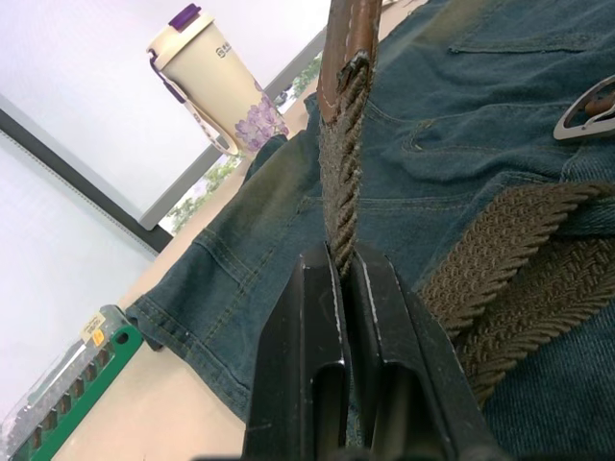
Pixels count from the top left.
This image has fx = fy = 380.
What is the direct line distance between the tumbler at (207, 78) and the surface at (31, 221)? Answer: 43.3 cm.
How far does the surface at (384, 236) sit from the surface at (49, 279)? Answer: 61.8 cm.
Let me know the depth of the tumbler at (207, 78). Answer: 40.3 cm.
What's the length of the vector from the surface at (491, 384) to the surface at (22, 44)? Answer: 78.0 cm.
How far is the surface at (31, 221) from where the picture was taken? Answer: 62.4 cm.
